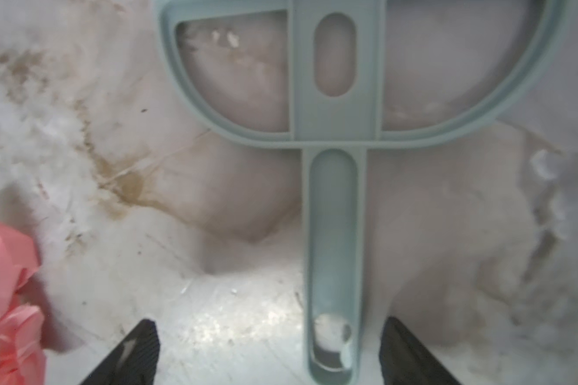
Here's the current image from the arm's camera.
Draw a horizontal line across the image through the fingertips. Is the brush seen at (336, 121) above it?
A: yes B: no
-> A
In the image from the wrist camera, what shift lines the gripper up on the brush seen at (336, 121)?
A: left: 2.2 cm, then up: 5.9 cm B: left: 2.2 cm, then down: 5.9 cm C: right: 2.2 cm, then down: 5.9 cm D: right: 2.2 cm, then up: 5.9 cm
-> D
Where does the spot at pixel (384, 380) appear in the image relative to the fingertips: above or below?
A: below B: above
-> A
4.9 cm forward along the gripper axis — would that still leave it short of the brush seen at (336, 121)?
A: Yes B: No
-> B
